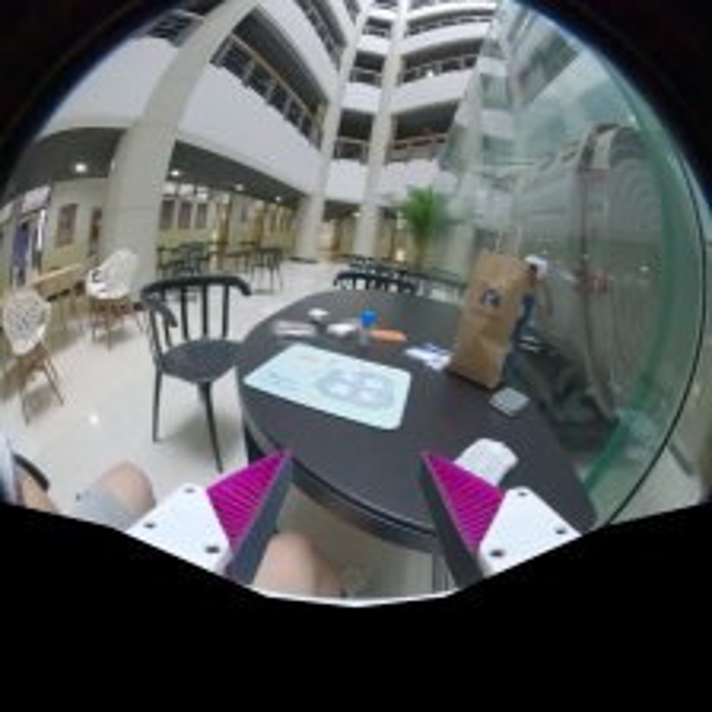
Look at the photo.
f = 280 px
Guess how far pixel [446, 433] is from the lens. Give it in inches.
Around 15.3 in.
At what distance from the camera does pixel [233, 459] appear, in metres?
It's roughly 1.191 m from the lens.
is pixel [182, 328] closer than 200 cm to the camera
Yes
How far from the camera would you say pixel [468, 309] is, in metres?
Its depth is about 0.550 m.
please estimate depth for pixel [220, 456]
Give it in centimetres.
117.8 cm or so.
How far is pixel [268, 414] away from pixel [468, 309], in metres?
I get 0.441 m.
